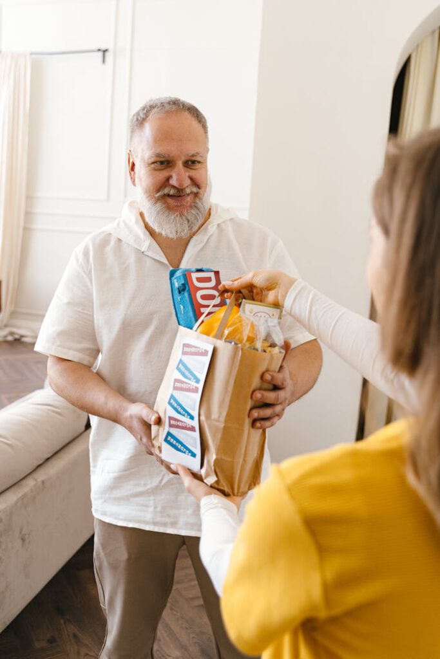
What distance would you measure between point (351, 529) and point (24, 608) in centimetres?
205

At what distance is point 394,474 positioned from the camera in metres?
0.57

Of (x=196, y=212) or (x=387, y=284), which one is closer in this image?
(x=387, y=284)

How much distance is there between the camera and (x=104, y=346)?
1.38m

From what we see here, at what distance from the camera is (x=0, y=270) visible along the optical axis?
601 cm

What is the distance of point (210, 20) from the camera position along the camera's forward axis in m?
5.02

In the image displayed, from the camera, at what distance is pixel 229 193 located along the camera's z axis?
5.17m

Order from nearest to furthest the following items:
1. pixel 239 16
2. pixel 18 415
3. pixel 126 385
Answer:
1. pixel 126 385
2. pixel 18 415
3. pixel 239 16

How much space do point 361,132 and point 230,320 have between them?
6.37ft

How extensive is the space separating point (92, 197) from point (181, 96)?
4.36 ft

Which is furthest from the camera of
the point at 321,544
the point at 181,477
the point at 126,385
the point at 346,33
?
the point at 346,33

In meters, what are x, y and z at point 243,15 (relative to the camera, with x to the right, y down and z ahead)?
(0.20, -2.71, 4.94)

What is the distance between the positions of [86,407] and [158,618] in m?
0.58

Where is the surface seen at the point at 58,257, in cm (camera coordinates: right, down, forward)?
(-168, -76, 597)

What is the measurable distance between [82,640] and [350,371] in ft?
5.42

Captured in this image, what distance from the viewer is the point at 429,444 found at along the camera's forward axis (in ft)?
1.77

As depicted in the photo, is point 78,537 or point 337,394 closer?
point 78,537

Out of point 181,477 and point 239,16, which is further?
point 239,16

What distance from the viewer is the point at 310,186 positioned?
2.77 meters

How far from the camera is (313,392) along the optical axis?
2887 millimetres

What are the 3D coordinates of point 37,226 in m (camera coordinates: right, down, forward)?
(-1.91, -1.08, 6.00)

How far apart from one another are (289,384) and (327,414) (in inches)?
73.3

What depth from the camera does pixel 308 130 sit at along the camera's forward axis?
2727 mm
